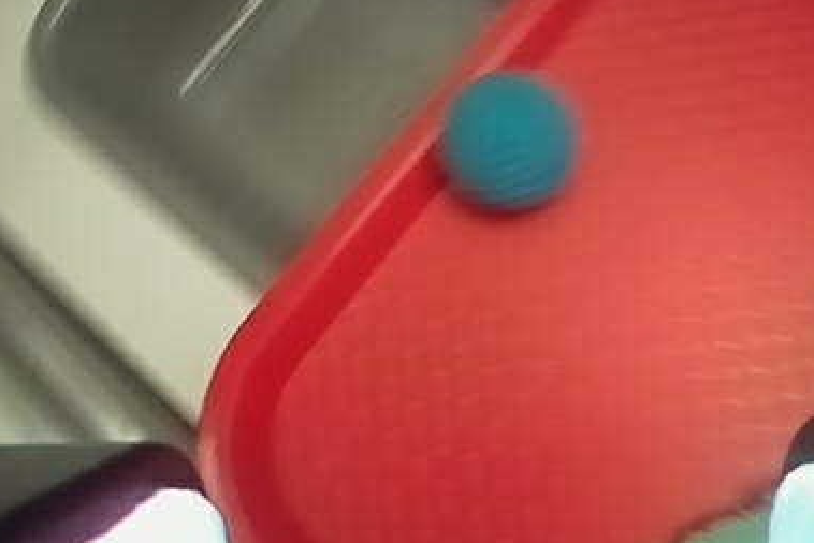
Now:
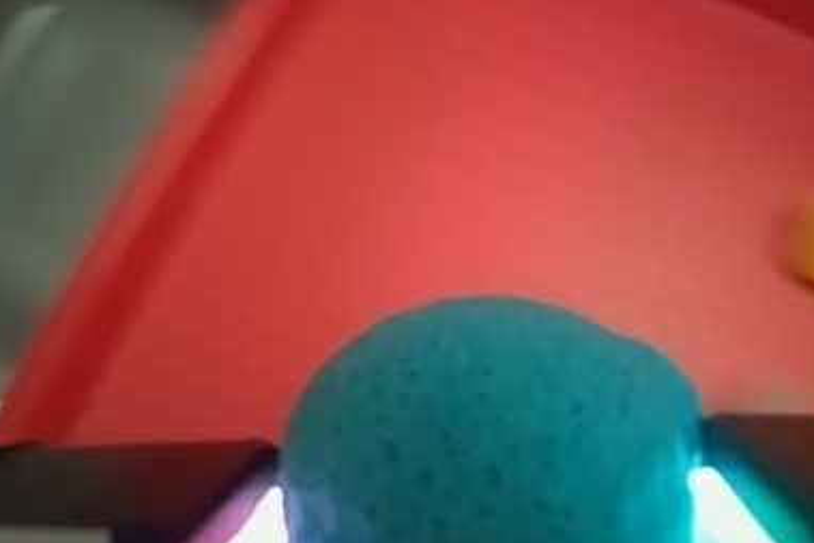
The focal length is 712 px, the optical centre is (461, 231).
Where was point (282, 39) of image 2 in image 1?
[567, 2]
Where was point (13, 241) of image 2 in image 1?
[269, 150]
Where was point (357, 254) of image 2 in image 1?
[608, 225]
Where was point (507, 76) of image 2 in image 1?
[788, 77]
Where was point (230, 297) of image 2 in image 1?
[476, 243]
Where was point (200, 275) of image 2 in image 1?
[451, 216]
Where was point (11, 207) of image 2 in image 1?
[272, 118]
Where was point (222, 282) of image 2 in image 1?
[470, 226]
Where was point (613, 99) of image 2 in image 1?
out of view
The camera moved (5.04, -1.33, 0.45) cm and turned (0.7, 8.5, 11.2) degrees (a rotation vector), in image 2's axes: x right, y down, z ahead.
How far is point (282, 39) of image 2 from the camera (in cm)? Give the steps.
Match in image 1: (567, 2)
Lens distortion: small
Corrected for the turn = (567, 2) rotated by (-0.7, -8.5, -11.2) degrees = (416, 7)
Disparity in x = 416 - 282 = 134 px
Pixels from centre = 416 - 461 = -45 px
Depth = (focal length * move right - pixels from centre * move ahead) / disparity = (712 * 5.04 - (-45) * 0.45) / 134 = (3588.48 - (-20.25)) / 134 = 3608.73 / 134 = 26.9 cm
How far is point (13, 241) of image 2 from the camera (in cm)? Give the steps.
Match in image 1: (269, 150)
Lens distortion: too large to triangulate
Depth: about 26.9 cm
